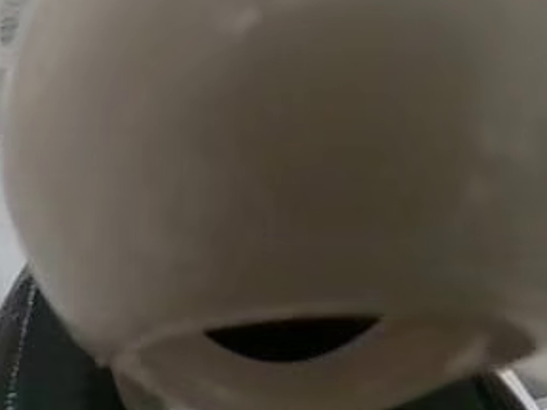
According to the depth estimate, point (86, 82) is 5.8 cm from the camera.
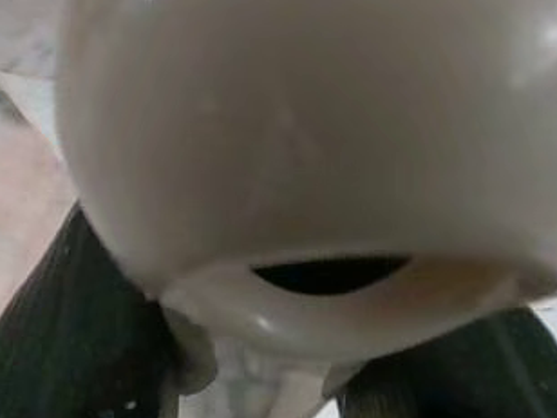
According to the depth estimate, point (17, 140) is 100.8 cm from the camera.
